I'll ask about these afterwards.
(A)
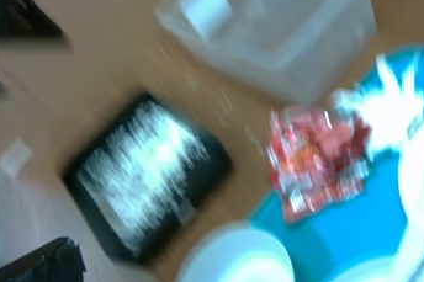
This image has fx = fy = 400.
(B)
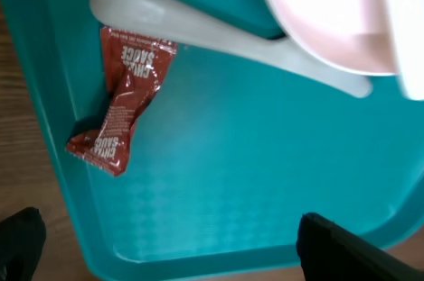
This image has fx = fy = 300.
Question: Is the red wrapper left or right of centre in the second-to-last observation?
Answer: right

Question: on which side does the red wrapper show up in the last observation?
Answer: left

